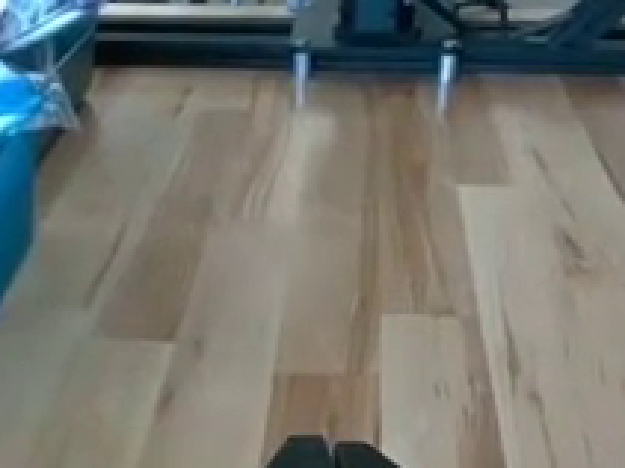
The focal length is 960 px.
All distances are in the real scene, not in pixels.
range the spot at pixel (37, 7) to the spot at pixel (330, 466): 548 millimeters
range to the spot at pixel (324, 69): 734 millimeters
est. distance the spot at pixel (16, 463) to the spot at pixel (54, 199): 224 millimeters
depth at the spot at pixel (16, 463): 337 millimeters
